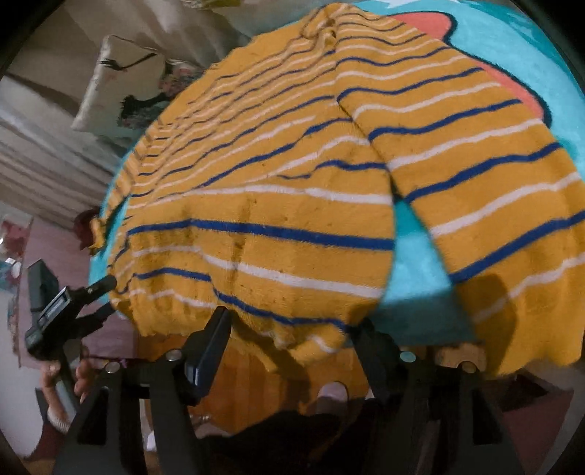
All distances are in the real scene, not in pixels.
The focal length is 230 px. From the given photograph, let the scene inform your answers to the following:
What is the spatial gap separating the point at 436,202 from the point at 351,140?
0.057 metres

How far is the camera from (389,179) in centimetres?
10.1

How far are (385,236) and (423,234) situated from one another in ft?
0.068

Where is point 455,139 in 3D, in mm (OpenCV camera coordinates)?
(86, -58, 81)

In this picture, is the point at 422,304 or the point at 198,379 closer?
the point at 198,379

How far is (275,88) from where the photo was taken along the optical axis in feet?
0.566

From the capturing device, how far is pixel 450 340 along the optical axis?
3.42 inches

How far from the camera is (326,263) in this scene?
3.89 inches

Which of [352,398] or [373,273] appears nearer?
[373,273]

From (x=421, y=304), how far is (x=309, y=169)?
3.72 inches

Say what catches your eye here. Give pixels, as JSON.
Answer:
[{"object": "patterned cushion", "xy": [121, 88]}]

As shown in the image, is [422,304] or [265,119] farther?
[265,119]

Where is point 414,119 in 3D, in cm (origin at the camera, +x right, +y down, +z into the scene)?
(7.1, -7.5, 9.6)

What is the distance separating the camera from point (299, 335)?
107 millimetres

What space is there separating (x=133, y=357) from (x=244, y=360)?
130.3cm

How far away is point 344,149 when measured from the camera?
11.0cm

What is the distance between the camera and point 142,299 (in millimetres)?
175

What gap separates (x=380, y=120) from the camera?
0.104m
